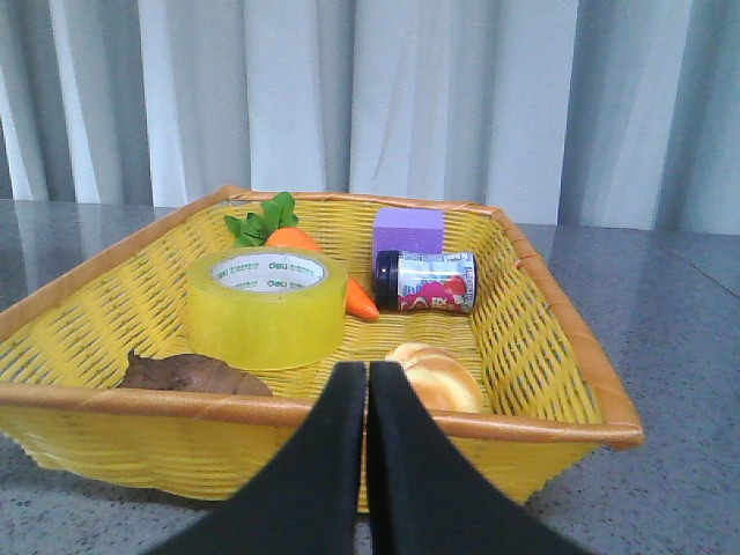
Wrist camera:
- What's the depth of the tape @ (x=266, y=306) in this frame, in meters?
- roughly 0.350 m
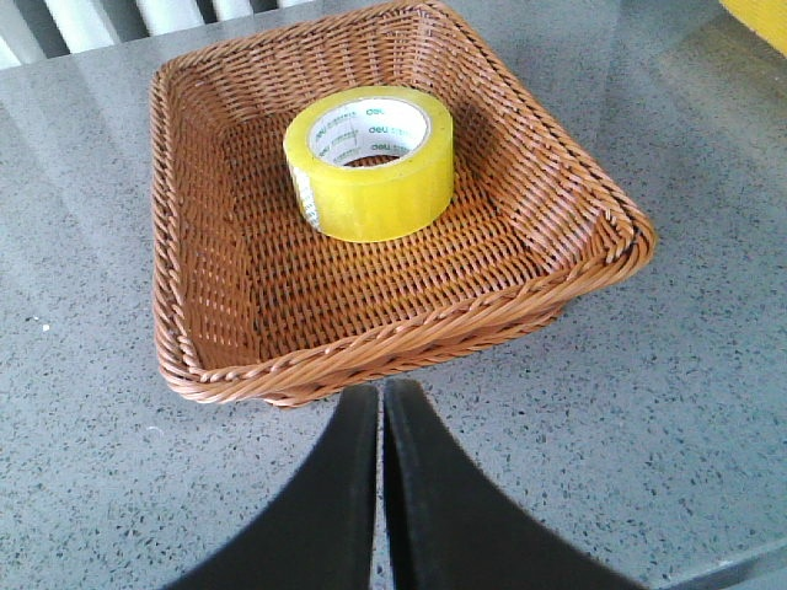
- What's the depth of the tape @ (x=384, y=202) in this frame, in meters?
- roughly 0.358 m
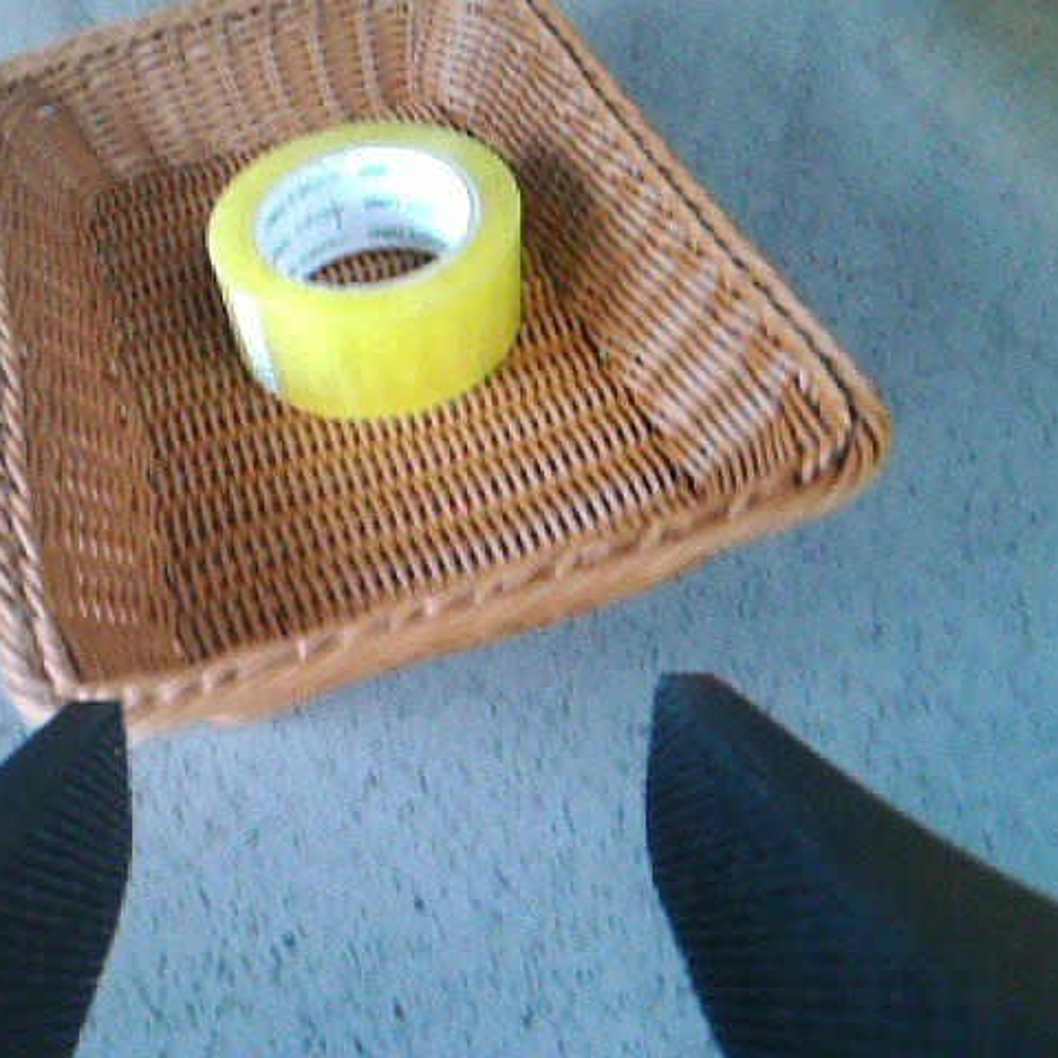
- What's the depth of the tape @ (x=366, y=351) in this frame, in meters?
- roughly 0.351 m
